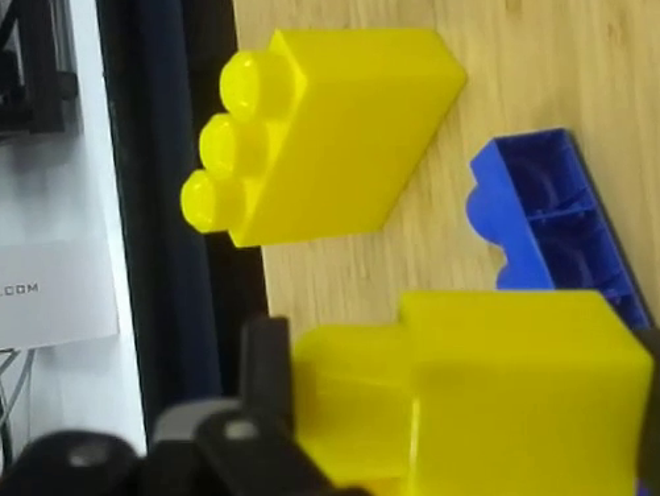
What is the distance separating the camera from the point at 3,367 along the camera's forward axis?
1037mm

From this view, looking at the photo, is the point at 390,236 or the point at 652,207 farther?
the point at 390,236

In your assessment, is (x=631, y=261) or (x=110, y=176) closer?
(x=631, y=261)

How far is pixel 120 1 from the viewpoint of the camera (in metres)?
0.696

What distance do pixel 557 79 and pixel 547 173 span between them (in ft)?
0.125

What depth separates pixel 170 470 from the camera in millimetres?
120

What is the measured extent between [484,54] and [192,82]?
34.3 cm

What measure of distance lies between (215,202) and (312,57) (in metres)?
0.077

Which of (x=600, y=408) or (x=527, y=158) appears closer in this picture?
(x=600, y=408)

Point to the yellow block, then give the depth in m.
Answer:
[524, 442], 0.158 m

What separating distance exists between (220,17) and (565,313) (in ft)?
1.871

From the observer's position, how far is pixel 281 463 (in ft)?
0.375

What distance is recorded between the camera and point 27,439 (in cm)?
102.0

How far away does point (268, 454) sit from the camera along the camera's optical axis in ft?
0.383

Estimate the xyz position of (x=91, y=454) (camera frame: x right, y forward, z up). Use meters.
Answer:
(-0.028, 0.113, -0.024)

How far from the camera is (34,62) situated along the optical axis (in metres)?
0.712

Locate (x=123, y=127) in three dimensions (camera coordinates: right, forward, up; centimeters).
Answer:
(-14.8, 68.7, 8.6)

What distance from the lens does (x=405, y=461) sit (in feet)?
0.528
